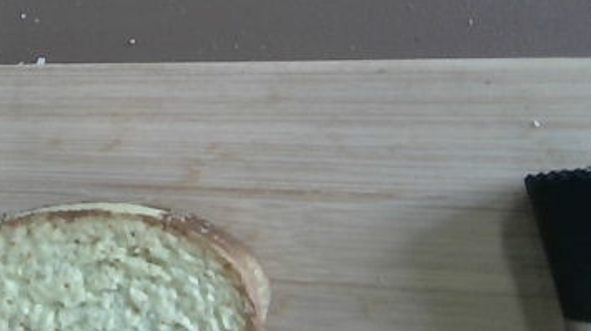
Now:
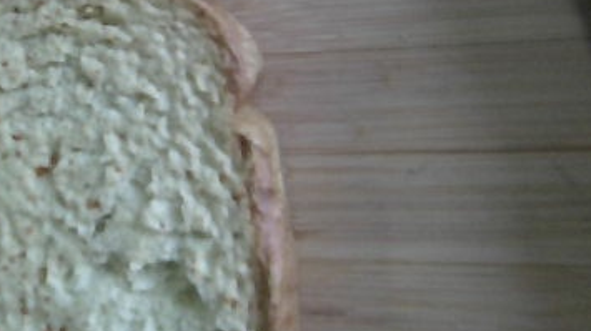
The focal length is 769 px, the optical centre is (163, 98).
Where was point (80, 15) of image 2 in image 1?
[130, 253]
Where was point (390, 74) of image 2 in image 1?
[368, 306]
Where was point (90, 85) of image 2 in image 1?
[137, 311]
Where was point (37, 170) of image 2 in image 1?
out of view
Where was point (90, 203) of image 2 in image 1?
out of view
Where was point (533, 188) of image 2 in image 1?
out of view
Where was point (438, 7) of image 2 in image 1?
[407, 257]
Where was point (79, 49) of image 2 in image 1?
[128, 281]
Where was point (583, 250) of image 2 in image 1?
out of view
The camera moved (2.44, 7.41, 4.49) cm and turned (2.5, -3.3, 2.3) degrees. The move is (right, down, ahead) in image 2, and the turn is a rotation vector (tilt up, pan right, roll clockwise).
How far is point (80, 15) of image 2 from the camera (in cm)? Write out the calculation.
Same point in image 1: (130, 253)
Lens distortion: small
Corrected for the turn = (130, 253) rotated by (-2.5, 3.3, -2.3) degrees = (181, 288)
Shift in y = 288 - 15 = 273 px
Pixels from centre = 288 - 98 = 190 px
Depth = (focal length * move down - pixels from centre * move ahead) / shift = (769 * 7.41 - 190 * 4.49) / 273 = (5698.29 - 853.1) / 273 = 4845.19 / 273 = 17.7 cm
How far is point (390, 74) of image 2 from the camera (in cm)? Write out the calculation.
Same point in image 1: (368, 306)
Lens distortion: small
Corrected for the turn = (368, 306) rotated by (-2.5, 3.3, -2.3) degrees = (428, 337)
Shift in y = 337 - 74 = 263 px
Pixels from centre = 337 - 98 = 239 px
Depth = (focal length * move down - pixels from centre * move ahead) / shift = (769 * 7.41 - 239 * 4.49) / 263 = (5698.29 - 1073.11) / 263 = 4625.18 / 263 = 17.6 cm
